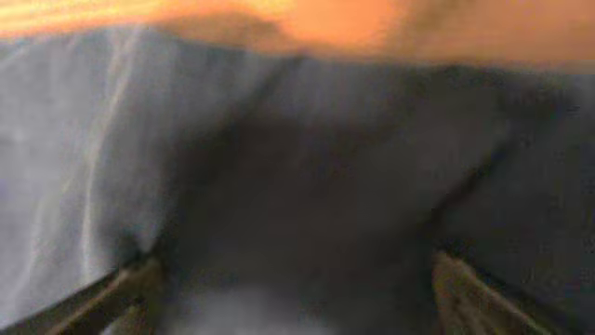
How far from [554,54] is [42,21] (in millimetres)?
207

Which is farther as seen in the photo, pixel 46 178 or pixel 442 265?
pixel 46 178

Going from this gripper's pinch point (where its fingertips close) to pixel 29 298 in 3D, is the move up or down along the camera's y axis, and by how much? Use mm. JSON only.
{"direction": "down", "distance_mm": 21}

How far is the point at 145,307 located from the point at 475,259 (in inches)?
4.12

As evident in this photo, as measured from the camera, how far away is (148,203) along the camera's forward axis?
0.12 m

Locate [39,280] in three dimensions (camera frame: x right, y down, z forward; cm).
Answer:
(-10.8, 4.8, 12.7)

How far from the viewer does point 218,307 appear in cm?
11.1

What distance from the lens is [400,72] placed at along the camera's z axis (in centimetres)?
10.8

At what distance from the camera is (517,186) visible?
98 mm

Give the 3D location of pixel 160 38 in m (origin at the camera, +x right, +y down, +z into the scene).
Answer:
(-0.056, -0.053, 0.124)

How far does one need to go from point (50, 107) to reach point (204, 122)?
7.6 cm

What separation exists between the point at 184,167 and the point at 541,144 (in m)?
0.13

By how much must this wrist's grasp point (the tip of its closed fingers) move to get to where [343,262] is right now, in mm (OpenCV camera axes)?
(17, -1, 11)

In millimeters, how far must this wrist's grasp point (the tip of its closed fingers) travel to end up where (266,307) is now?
23

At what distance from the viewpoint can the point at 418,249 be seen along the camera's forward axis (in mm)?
102

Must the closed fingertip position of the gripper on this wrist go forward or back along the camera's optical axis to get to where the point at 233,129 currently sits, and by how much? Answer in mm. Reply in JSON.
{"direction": "forward", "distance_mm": 21}

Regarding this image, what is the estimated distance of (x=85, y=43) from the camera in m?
0.13

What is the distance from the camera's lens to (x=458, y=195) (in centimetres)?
10.1

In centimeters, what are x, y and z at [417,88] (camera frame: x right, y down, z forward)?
(4.4, -2.7, 10.7)

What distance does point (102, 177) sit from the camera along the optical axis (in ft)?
0.40

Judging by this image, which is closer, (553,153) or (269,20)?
(553,153)

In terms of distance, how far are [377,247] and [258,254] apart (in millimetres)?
43

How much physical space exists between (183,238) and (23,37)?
0.399 ft

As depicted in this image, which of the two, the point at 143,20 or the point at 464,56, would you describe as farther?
the point at 143,20

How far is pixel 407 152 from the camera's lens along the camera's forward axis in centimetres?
10.5
